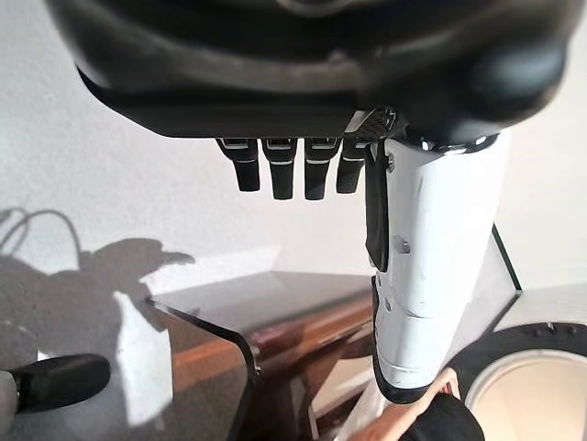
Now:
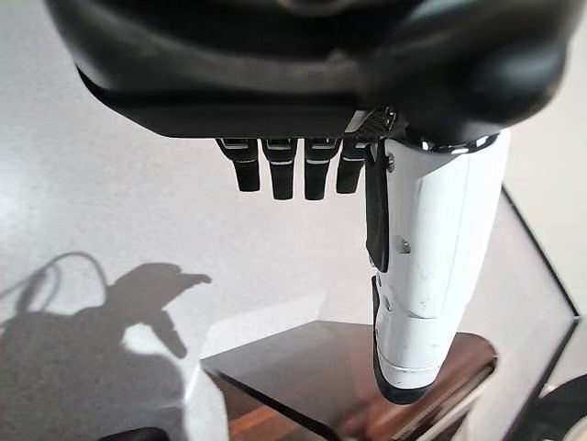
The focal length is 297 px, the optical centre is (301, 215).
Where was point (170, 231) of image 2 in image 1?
[120, 170]
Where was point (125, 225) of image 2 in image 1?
[70, 158]
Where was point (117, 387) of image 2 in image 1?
[58, 315]
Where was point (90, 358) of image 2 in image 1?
[29, 286]
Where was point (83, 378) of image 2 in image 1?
[20, 304]
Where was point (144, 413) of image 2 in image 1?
[85, 342]
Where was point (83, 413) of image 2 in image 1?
[21, 337]
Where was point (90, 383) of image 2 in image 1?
[28, 309]
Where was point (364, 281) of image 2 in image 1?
[320, 239]
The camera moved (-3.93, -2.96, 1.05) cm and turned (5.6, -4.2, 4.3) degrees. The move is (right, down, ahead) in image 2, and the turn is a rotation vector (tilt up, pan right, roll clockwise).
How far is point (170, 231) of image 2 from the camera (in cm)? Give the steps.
Same point in image 1: (120, 170)
Lens distortion: small
Corrected for the turn = (120, 170) rotated by (-5.6, 4.2, -4.3) degrees = (148, 213)
Parallax in x = 148 − 170 = -22 px
Pixels from centre = 148 − 301 = -153 px
Depth = (focal length × move right − pixels from centre × move ahead) ÷ parallax = (297 × (-3.93) − (-153) × 1.05) ÷ (-22) = (-1167.21 − (-160.65)) ÷ (-22) = -1006.56 ÷ (-22) = 45.8 cm
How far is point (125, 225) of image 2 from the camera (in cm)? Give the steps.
Same point in image 1: (70, 158)
Lens distortion: small
Corrected for the turn = (70, 158) rotated by (-5.6, 4.2, -4.3) degrees = (103, 205)
Parallax in x = 103 − 125 = -22 px
Pixels from centre = 103 − 301 = -198 px
Depth = (focal length × move right − pixels from centre × move ahead) ÷ parallax = (297 × (-3.93) − (-198) × 1.05) ÷ (-22) = (-1167.21 − (-207.9)) ÷ (-22) = -959.31 ÷ (-22) = 43.6 cm
